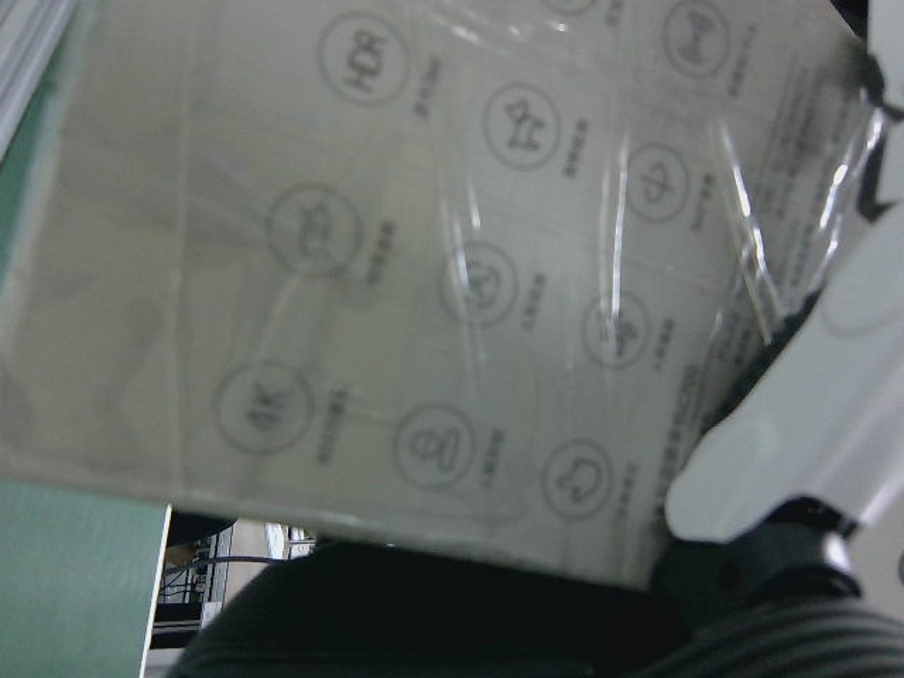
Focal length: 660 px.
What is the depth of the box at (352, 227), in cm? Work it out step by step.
Real size ≈ 10.4 cm
Opposite edges: (34, 170), (799, 307)
Apparent size = sqrt((799 - 34)^2 + (307 - 170)^2) = 777 px
Depth = focal length * real size / apparent size = 660 * 10.4 / 777 = 8.8 cm
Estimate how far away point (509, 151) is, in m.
0.09
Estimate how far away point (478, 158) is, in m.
0.08
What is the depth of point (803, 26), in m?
0.10
